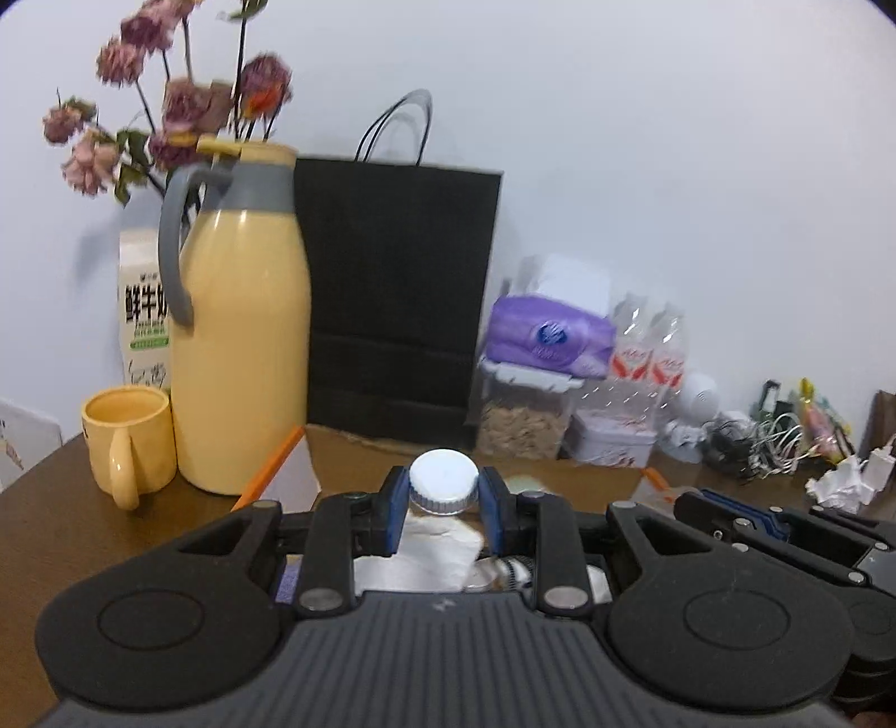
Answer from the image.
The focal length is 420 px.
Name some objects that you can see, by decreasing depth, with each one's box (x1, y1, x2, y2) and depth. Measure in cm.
1. crumpled white tissue: [664, 419, 706, 447], 58.1 cm
2. clear plastic bottle: [646, 304, 688, 391], 55.2 cm
3. clear plastic bottle: [609, 292, 651, 381], 53.8 cm
4. clear plastic container: [477, 360, 582, 459], 46.4 cm
5. black paper bag: [295, 158, 501, 447], 43.8 cm
6. purple tissue pack: [486, 296, 615, 377], 43.4 cm
7. milk carton: [118, 229, 170, 389], 37.4 cm
8. dried flower: [148, 133, 203, 171], 30.4 cm
9. dried flower: [240, 54, 292, 119], 30.2 cm
10. yellow thermos jug: [158, 136, 311, 495], 29.7 cm
11. dried flower: [162, 78, 231, 133], 28.0 cm
12. yellow mug: [82, 385, 177, 510], 27.9 cm
13. crumpled white tissue: [354, 512, 483, 595], 23.4 cm

